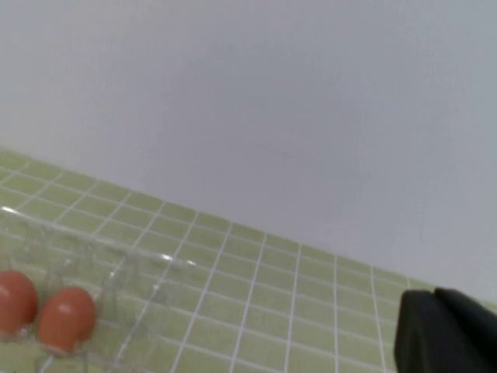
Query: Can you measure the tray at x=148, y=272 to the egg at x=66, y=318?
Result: roughly 134 mm
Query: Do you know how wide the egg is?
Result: roughly 44 mm
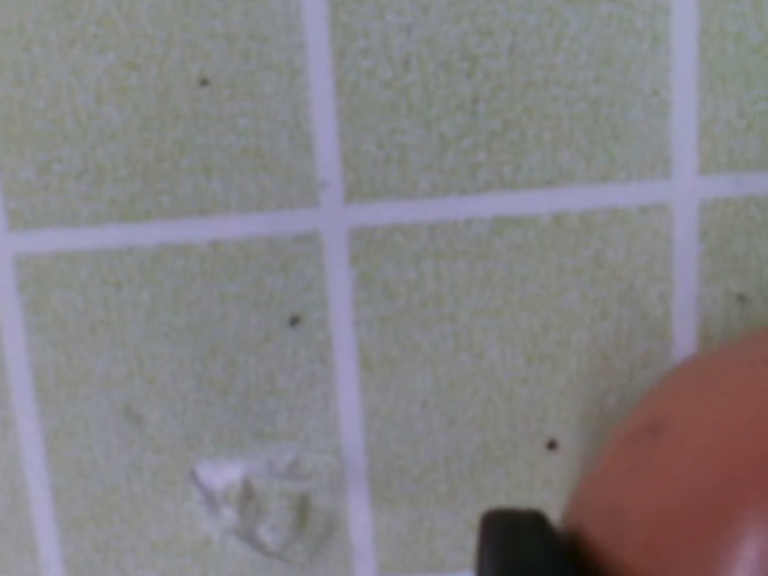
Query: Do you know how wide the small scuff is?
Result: roughly 17 mm
